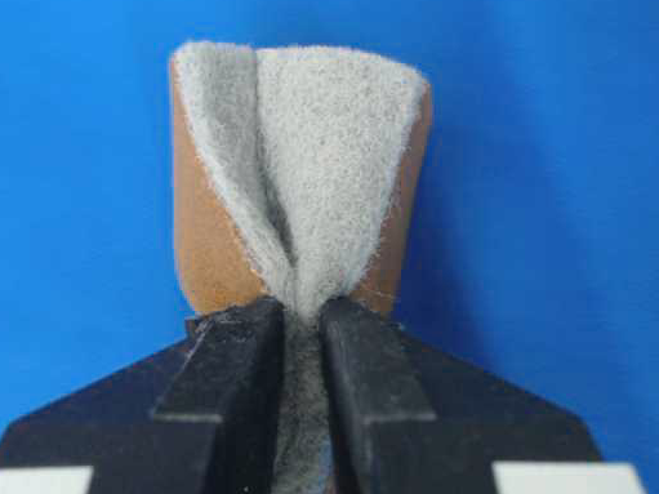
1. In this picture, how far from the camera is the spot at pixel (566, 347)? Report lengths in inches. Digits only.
7.5
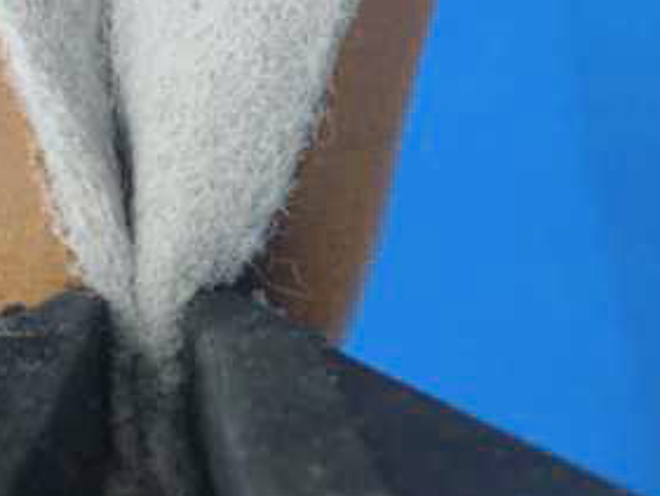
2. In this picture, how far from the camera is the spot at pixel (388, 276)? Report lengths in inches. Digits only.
13.5
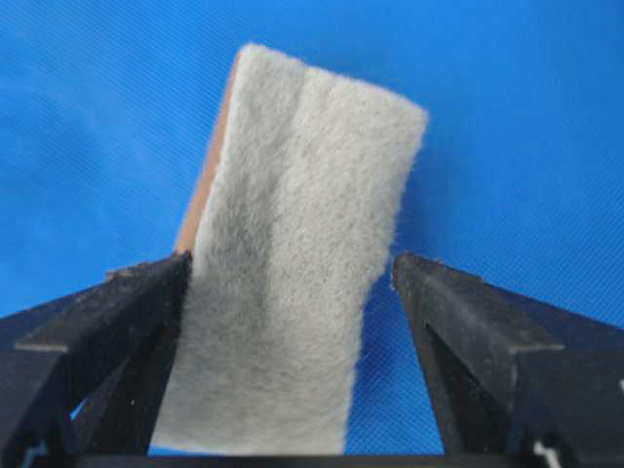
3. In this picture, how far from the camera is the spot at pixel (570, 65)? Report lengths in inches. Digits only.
8.4
